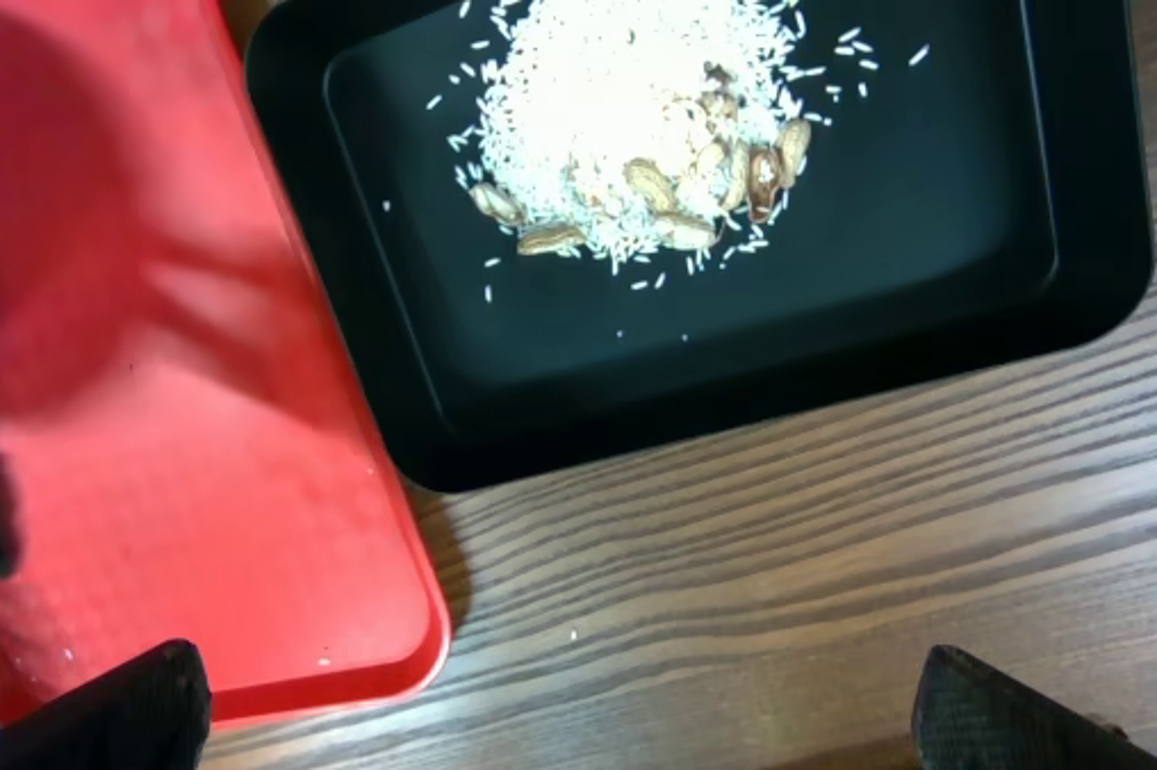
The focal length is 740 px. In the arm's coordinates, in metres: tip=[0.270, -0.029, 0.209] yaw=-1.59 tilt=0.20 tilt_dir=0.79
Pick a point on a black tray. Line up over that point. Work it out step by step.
Black tray: at (955, 263)
Going straight down, the gripper lands at: (640, 343)
Gap right in the picture ≈ 0.114 m
Gap up in the picture ≈ 0.036 m
Picture right, in the arm's axes = (cos(yaw), sin(yaw)) = (cos(-1.59), sin(-1.59)) = (-0.019, -1.000)
Picture up, in the arm's axes = (-sin(yaw), cos(yaw)) = (1.000, -0.019)
Move = gap right × picture right + gap up × picture up = 0.114 × (-0.019, -1.000) + 0.036 × (1.000, -0.019) = (0.034, -0.115) m
Goal = tip + move = (0.270, -0.029) + (0.034, -0.115) = (0.304, -0.144) m
Length of the move = √(0.034² + (-0.115)²) = 0.120 m
Lined up before moving (within 0.02 m)? 0.120 ≥ 0.02, so no
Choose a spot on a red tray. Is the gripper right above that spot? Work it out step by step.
Red tray: at (48, 128)
Going straight down, the gripper lands at: (640, 343)
Gap right in the picture ≈ -0.258 m
Gap up in the picture ≈ 0.084 m
Picture right, in the arm's axes = (cos(yaw), sin(yaw)) = (cos(-1.59), sin(-1.59)) = (-0.019, -1.000)
Picture up, in the arm's axes = (-sin(yaw), cos(yaw)) = (1.000, -0.019)
Move = gap right × picture right + gap up × picture up = -0.258 × (-0.019, -1.000) + 0.084 × (1.000, -0.019) = (0.089, 0.256) m
Goal = tip + move = (0.270, -0.029) + (0.089, 0.256) = (0.359, 0.227) m
Length of the move = √(0.089² + 0.256²) = 0.271 m
Lined up (within 0.02 m)? 0.271 ≥ 0.02, so no
